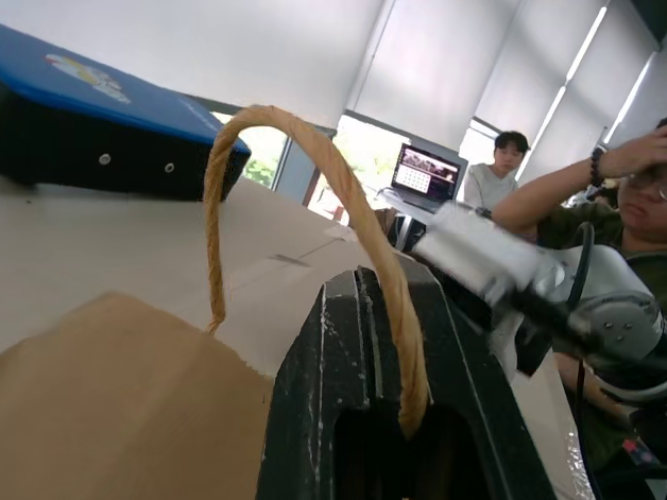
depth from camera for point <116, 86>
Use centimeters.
It's 54.0 cm away.
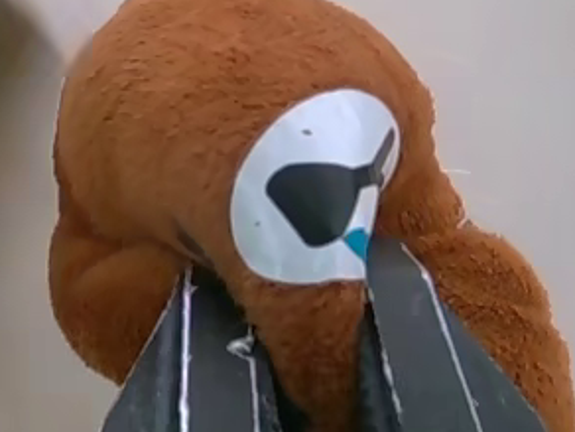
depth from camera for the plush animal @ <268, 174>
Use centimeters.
It's 7.2 cm away.
